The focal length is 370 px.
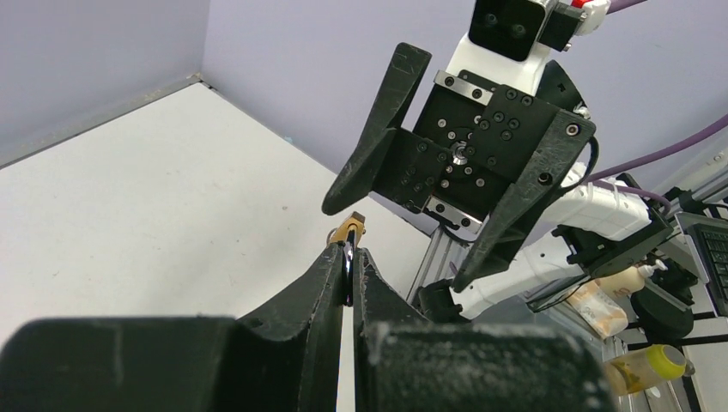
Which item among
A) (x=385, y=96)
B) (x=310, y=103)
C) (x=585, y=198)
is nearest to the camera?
(x=385, y=96)

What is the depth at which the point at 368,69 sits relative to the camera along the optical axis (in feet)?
2.581

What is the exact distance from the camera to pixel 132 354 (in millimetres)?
32

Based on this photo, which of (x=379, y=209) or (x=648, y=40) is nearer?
(x=648, y=40)

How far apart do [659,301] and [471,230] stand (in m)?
1.591

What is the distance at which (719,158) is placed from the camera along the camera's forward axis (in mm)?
667

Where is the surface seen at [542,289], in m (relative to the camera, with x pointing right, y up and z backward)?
(0.427, -0.187, -0.875)

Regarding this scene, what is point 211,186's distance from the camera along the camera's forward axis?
0.746 m

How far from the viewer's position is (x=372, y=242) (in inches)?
32.67

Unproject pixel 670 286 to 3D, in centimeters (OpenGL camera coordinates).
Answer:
(105.4, -25.8, -125.2)

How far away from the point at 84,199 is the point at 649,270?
1.336 meters

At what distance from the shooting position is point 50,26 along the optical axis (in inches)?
22.39

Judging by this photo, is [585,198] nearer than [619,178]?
Yes

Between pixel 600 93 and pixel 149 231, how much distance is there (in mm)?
847

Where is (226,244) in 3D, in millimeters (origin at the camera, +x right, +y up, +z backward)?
(-249, -61, -680)

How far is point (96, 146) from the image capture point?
69.5 cm

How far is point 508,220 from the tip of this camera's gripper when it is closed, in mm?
92

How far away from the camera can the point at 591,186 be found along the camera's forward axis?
0.411m

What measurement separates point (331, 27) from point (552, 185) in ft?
2.272

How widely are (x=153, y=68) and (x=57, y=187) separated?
343mm

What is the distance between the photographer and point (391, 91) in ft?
0.752

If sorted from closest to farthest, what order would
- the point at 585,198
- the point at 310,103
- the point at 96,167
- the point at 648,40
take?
1. the point at 585,198
2. the point at 648,40
3. the point at 96,167
4. the point at 310,103

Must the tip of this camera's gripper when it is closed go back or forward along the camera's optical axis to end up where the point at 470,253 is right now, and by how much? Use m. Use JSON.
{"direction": "forward", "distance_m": 0.034}

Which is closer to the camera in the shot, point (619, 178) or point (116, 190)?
point (619, 178)

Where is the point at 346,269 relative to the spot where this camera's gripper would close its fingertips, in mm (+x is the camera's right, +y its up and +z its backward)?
(-1, -5, 9)

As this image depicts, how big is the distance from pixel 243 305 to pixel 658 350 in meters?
0.818

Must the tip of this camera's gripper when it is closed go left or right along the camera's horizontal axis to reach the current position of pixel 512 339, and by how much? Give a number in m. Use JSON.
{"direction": "right", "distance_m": 0.018}
